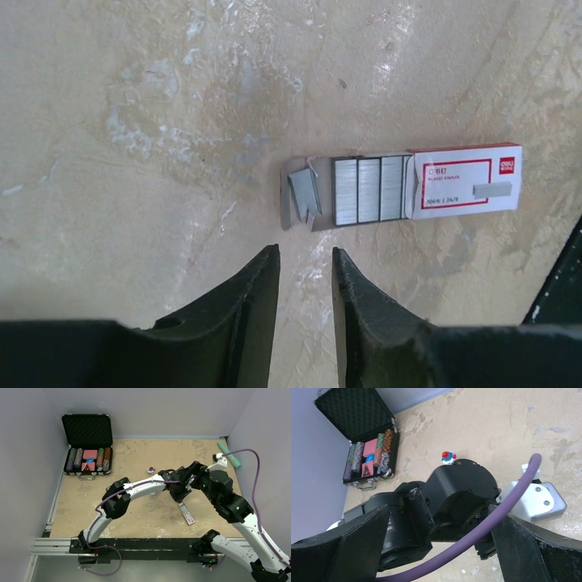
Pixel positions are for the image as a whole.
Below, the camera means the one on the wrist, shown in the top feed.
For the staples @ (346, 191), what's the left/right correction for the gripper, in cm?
2.0 centimeters to the right
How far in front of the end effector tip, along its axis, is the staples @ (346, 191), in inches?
1.9 inches
